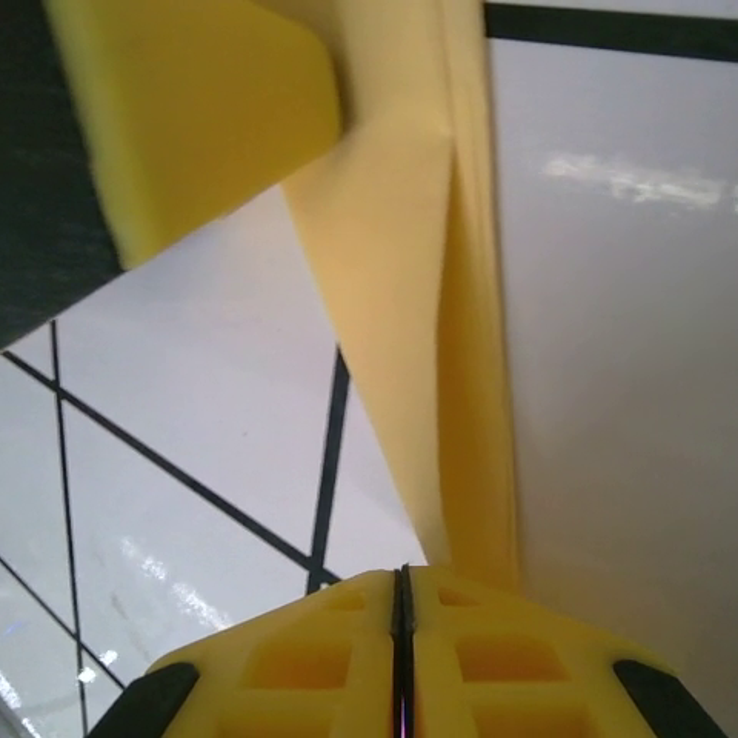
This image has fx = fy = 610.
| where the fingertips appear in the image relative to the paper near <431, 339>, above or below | below |
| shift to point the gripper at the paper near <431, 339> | 0cm right, then 4cm up |
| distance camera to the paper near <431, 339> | 9cm |
